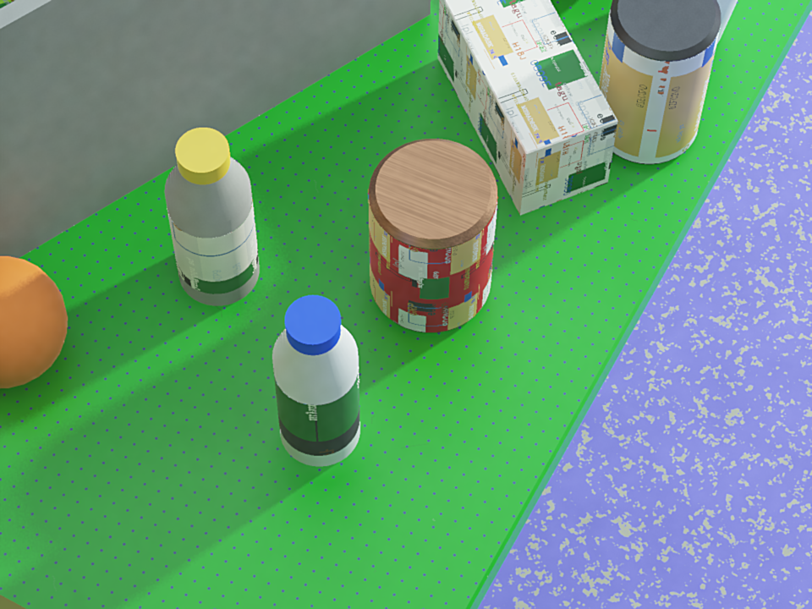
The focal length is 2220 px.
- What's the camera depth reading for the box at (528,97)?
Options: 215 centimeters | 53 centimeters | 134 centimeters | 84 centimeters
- 134 centimeters
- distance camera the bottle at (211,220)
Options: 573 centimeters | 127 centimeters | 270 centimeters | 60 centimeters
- 127 centimeters
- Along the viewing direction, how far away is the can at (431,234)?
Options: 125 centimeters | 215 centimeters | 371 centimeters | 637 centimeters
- 125 centimeters
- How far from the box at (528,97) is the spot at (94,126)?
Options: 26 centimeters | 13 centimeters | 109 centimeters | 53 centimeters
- 26 centimeters
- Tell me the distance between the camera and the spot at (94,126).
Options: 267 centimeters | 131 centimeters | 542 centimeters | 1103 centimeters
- 131 centimeters
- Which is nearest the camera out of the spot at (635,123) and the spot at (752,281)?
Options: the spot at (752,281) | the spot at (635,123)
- the spot at (635,123)
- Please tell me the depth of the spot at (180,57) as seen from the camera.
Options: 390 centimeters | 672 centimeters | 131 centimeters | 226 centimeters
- 131 centimeters
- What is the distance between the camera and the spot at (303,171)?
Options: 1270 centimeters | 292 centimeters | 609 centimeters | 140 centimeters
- 140 centimeters
